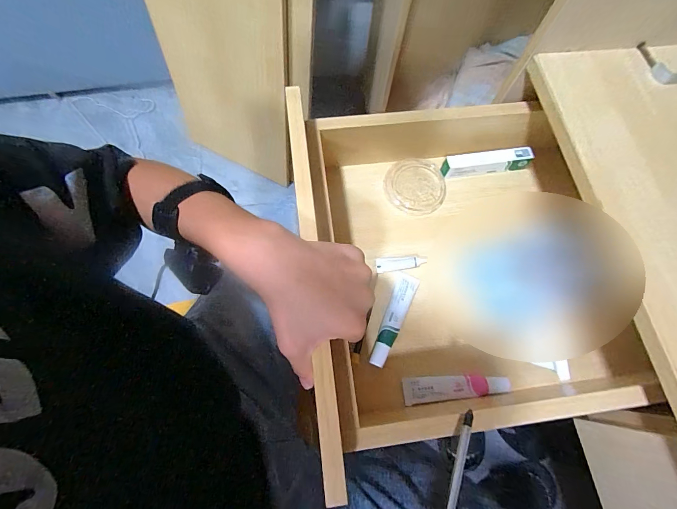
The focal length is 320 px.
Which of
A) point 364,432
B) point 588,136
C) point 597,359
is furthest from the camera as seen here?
point 597,359

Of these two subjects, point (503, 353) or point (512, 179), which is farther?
point (512, 179)

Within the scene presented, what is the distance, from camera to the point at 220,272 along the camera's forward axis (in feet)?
1.041

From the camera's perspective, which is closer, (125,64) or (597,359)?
(597,359)

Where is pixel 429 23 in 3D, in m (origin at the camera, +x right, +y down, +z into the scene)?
(0.280, -0.704, 0.986)

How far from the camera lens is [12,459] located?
138 mm

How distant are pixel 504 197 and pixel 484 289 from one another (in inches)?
4.91

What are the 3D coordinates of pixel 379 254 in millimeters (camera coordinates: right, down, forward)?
(54, 0, 422)

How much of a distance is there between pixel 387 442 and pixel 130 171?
35.0cm

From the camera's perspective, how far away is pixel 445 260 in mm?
421

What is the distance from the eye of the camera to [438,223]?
0.437 meters

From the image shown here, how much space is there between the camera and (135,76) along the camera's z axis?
1.130m

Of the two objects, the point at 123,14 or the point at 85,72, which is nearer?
the point at 123,14

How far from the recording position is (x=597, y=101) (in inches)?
13.00

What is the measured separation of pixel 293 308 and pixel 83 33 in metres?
1.313

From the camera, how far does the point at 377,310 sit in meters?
0.392

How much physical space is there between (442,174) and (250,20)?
0.757m

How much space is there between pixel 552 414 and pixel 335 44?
122.4cm

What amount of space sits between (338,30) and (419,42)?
0.269 metres

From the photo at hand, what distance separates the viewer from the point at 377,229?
0.435 m

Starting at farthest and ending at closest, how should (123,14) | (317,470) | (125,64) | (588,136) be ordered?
(125,64) → (123,14) → (317,470) → (588,136)

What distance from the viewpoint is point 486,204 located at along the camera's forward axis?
1.401 feet

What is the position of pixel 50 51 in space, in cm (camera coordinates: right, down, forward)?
(-92.8, -65.4, 104.0)
